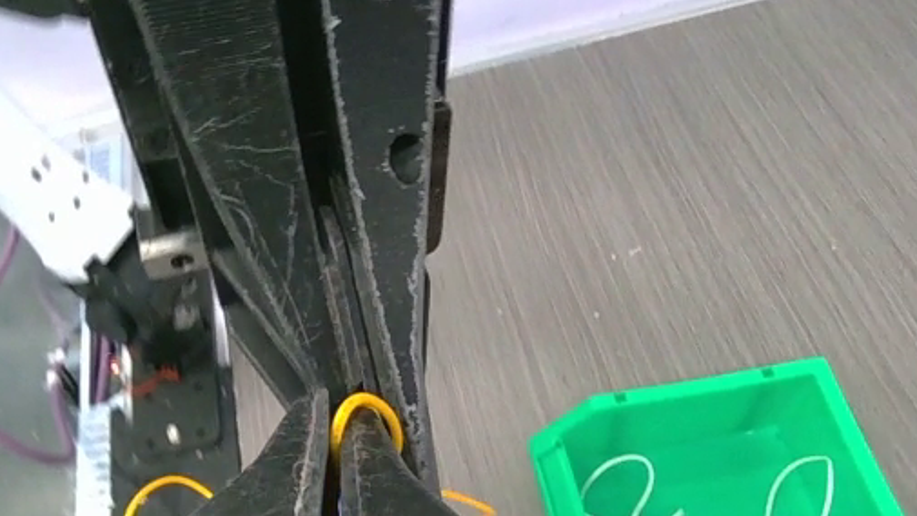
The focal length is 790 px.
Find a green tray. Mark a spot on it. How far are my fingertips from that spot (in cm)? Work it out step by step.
Where the fingertips would meet: at (333, 418), depth ≈ 14.9 cm
Green tray: at (732, 427), depth ≈ 52.3 cm
Ahead = object depth - fingertip depth = 52.3 - 14.9 = 37.4 cm
Right of the fingertips ≈ 25.9 cm
Down from the fingertips ≈ 4.9 cm
Distance = √(ahead² + right² + down²) = √(37.4² + 25.9² + 4.9²) = 45.8 cm
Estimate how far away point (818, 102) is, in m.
0.666
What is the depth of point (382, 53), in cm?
13.7
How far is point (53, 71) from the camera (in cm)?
77.6
